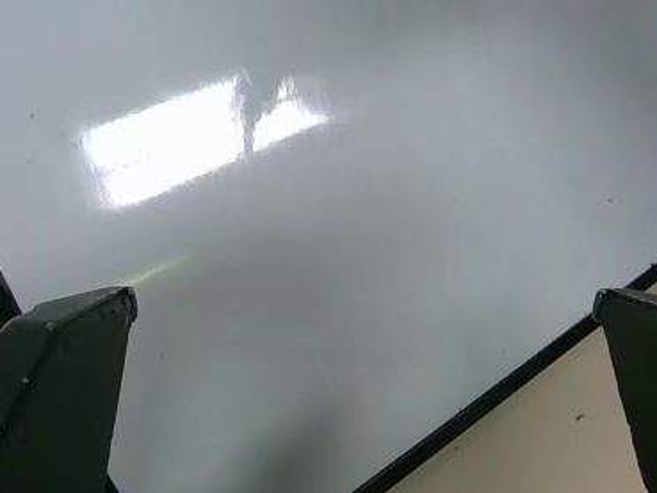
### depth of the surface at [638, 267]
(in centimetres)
That's 19.3 cm.

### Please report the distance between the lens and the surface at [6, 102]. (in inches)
I'd say 5.1 in.

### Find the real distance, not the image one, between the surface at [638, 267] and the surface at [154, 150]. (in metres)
Just about 0.133 m.

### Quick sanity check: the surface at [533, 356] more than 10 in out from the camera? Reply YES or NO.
NO.

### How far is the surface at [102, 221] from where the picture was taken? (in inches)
It's 5.3 in away.

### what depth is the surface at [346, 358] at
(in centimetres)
15.2 cm.

